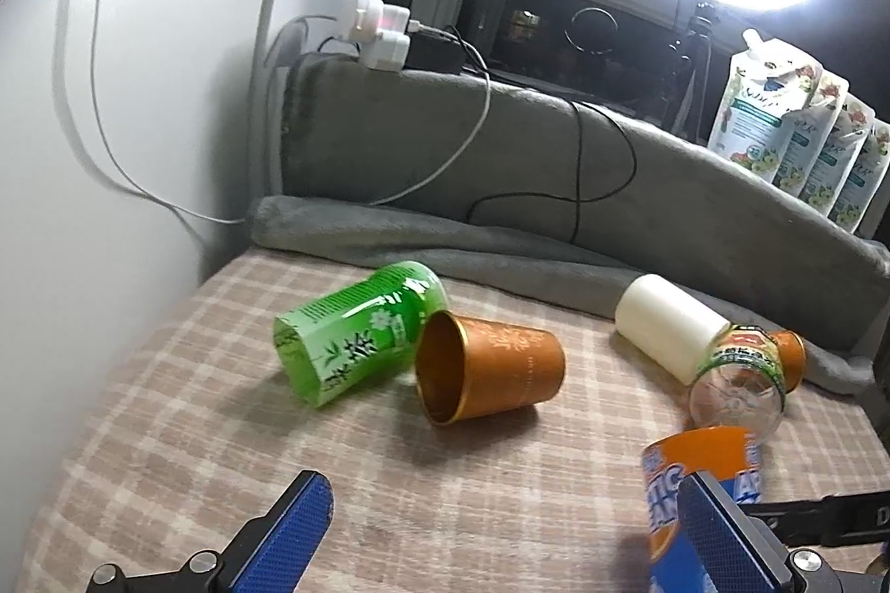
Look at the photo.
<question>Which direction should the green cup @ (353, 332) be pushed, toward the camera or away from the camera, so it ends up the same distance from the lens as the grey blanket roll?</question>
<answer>Away from the camera</answer>
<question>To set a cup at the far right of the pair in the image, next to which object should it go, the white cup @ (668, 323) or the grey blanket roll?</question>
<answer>The white cup</answer>
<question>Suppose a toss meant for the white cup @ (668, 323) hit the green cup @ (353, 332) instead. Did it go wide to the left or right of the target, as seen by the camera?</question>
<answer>Left</answer>
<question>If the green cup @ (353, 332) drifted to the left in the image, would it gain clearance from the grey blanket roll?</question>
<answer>Yes</answer>
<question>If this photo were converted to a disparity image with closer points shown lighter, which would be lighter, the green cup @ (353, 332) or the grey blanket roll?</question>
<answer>The green cup</answer>
